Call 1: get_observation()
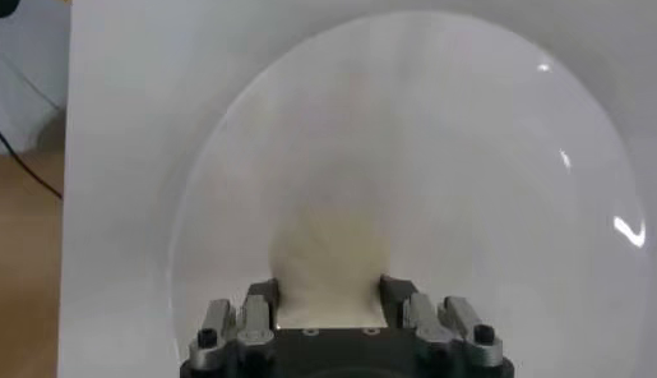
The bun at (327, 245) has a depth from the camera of 10.2 inches.
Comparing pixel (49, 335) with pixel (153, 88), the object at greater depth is pixel (49, 335).
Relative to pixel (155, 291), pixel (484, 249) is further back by 1.7 inches.
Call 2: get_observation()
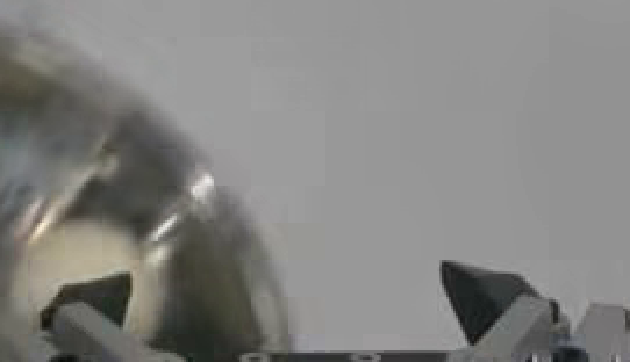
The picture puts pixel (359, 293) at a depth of 23.3 inches.
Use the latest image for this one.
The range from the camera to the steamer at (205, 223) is 16.0 inches.
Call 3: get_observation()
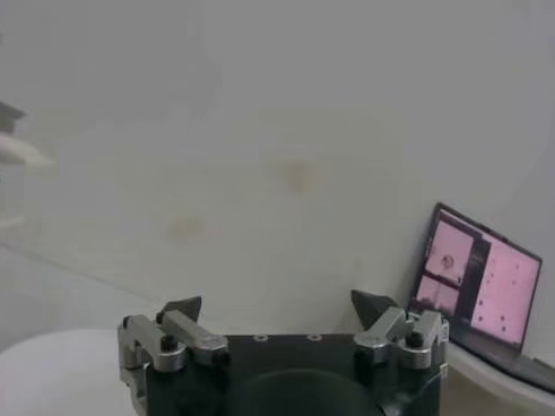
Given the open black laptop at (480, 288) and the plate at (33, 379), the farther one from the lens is the open black laptop.
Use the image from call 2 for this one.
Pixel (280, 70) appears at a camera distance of 24.9 inches.
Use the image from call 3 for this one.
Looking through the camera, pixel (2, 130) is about 11.9 inches away.
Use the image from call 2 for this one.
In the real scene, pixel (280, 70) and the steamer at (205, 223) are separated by 10.0 inches, point to point.
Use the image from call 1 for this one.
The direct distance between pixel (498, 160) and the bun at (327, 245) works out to 5.0 inches.
